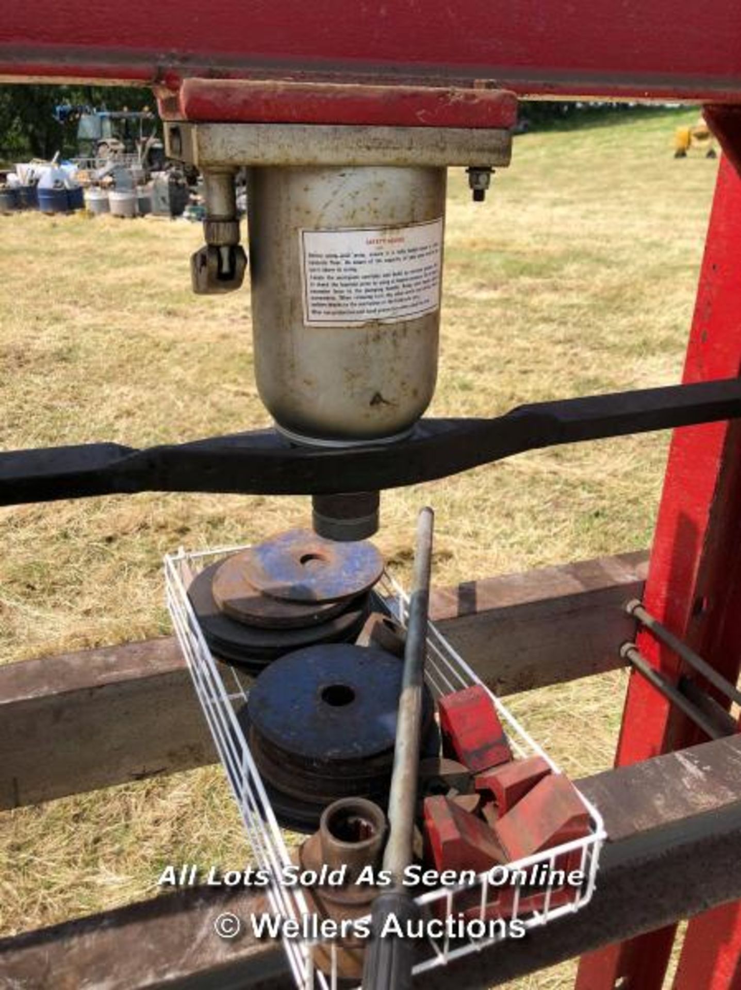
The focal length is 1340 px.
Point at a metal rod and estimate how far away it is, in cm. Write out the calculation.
Pixel: (410, 709)
Edge pixels: (395, 878), (428, 507)
Size in pixels = √((428 - 395)² + (878 - 507)²) = 372 px
Actual size ≈ 33.0 cm
Depth = focal length · actual size / size in pixels = 1340 · 33.0 / 372 = 118.9 cm
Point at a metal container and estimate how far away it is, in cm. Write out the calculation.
Pixel: (347, 297)
Edge pixels: (345, 444), (347, 168)
Size in pixels = √((347 - 345)² + (444 - 168)²) = 276 px
Actual size ≈ 22.7 cm
Depth = focal length · actual size / size in pixels = 1340 · 22.7 / 276 = 110.2 cm
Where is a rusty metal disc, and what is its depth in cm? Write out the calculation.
Pixel: (324, 777)
Edge pixels: (263, 781), (437, 754)
Size in pixels = √((437 - 263)² + (781 - 754)²) = 176 px
Actual size ≈ 16.1 cm
Depth = focal length · actual size / size in pixels = 1340 · 16.1 / 176 = 122.6 cm
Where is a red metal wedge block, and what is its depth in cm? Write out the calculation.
Pixel: (543, 819)
Edge pixels: (501, 844), (578, 795)
Size in pixels = √((578 - 501)² + (844 - 795)²) = 91 px
Actual size ≈ 7.8 cm
Depth = focal length · actual size / size in pixels = 1340 · 7.8 / 91 = 114.9 cm
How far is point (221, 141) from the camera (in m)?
0.995
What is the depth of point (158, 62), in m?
0.970
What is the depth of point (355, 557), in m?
1.546
